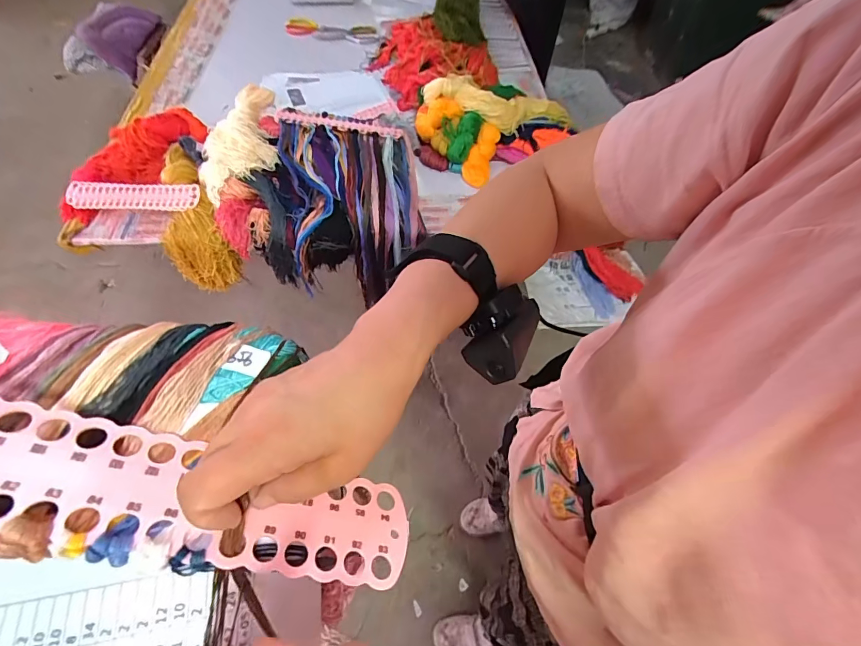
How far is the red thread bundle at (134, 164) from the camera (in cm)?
92.6
